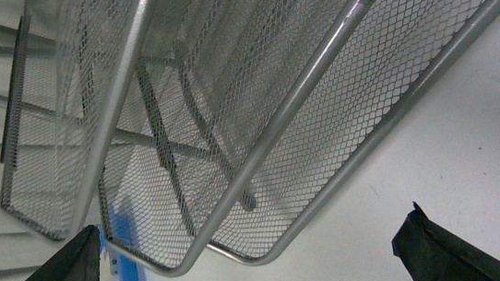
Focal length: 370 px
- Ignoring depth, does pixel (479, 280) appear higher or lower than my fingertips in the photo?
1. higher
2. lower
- 2.
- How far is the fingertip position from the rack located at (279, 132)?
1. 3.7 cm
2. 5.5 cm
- 2.
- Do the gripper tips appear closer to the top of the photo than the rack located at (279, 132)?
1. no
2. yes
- 1.
